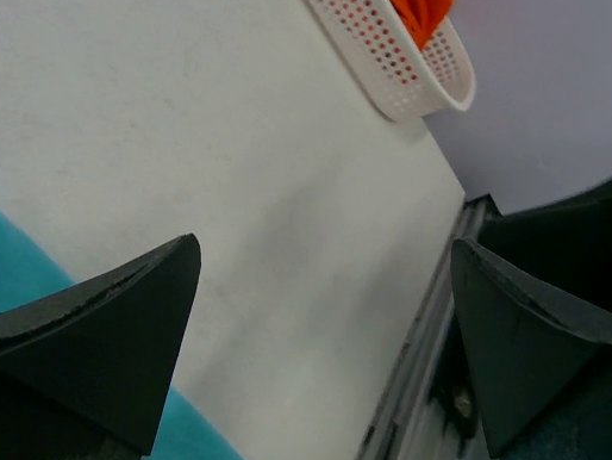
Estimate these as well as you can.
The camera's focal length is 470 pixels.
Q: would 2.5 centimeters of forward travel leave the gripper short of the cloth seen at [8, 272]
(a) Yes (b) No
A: (b) No
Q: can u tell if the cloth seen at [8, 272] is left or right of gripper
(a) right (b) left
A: (b) left
